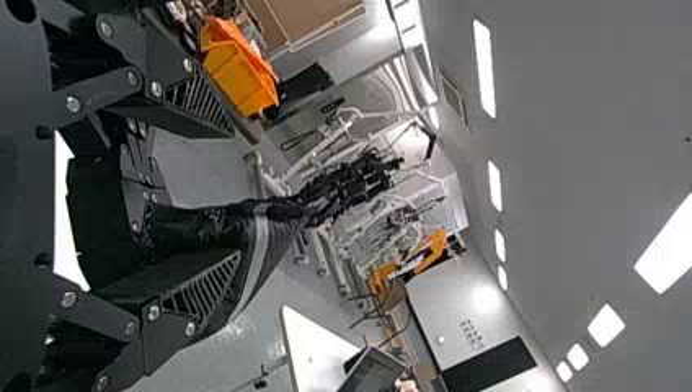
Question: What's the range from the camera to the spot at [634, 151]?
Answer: 251.5 cm

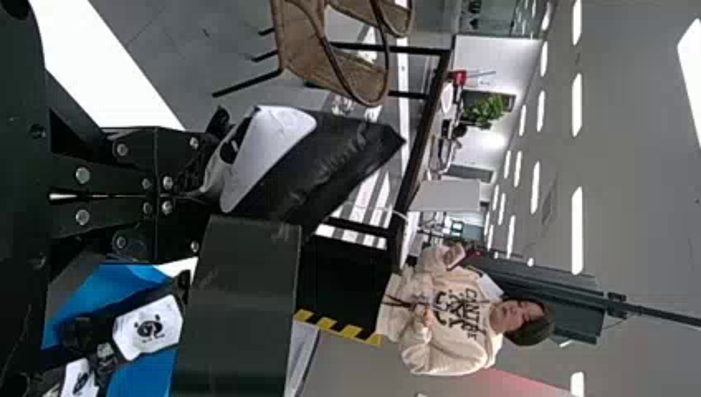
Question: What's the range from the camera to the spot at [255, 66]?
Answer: 188.6 cm

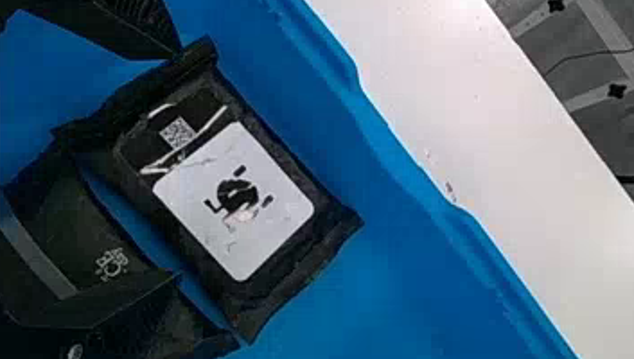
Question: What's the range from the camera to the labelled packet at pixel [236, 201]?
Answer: 20.4 cm

